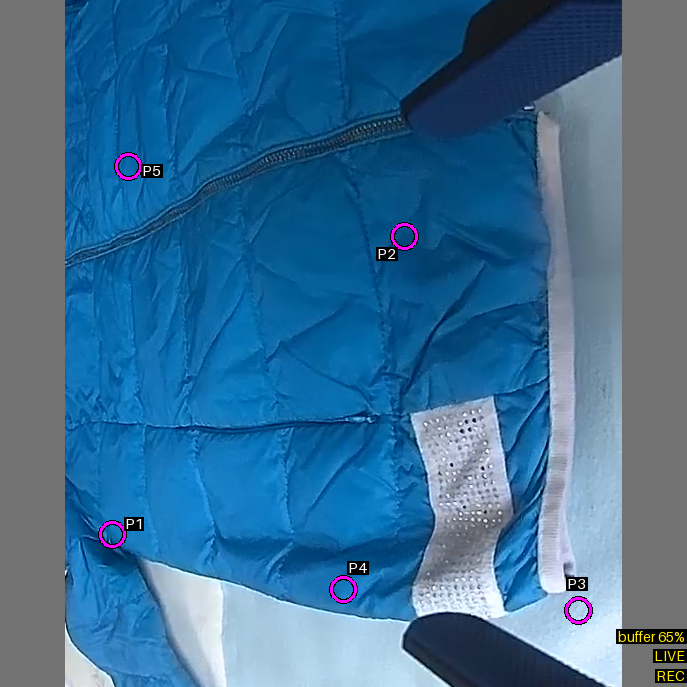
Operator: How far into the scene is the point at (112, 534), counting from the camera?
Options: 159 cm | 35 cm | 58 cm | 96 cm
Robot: 35 cm
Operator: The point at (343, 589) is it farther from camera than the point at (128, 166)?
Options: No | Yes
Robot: No
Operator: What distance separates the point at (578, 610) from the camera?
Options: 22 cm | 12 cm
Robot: 22 cm
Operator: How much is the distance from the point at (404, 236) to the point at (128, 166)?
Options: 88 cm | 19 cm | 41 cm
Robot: 19 cm
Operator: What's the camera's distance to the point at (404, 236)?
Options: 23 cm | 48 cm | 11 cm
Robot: 23 cm
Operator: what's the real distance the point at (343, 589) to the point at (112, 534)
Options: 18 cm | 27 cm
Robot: 18 cm
